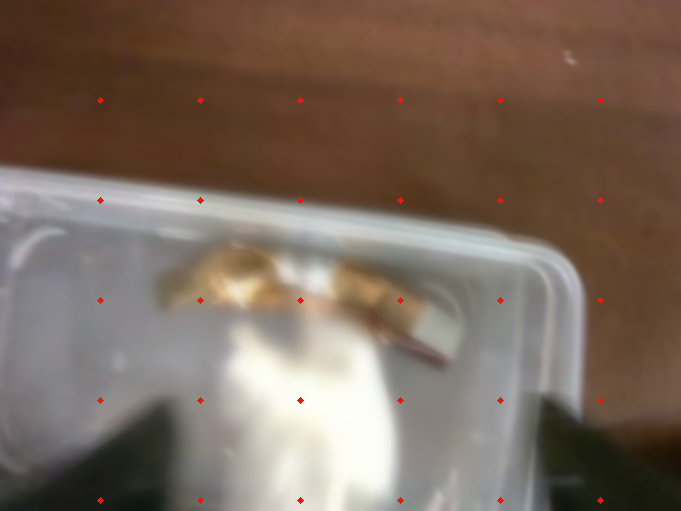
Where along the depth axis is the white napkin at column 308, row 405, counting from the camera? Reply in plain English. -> About 265 mm from the camera.
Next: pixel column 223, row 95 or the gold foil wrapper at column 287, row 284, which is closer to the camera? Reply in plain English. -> The gold foil wrapper at column 287, row 284 is the nearer one.
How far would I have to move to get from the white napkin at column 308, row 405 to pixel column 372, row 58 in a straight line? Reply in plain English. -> 209 mm
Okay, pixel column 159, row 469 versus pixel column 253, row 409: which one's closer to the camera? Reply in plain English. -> Should be pixel column 159, row 469.
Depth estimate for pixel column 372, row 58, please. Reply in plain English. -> Maybe 279 mm.
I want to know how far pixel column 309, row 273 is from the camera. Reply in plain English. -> About 248 mm from the camera.
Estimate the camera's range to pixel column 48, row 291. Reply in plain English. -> The camera is 287 mm from pixel column 48, row 291.
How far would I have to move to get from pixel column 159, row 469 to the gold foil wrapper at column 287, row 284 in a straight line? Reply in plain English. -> Roughly 156 mm.
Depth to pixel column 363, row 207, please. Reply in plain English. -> Around 276 mm.
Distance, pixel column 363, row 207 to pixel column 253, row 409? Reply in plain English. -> The distance is about 135 mm.
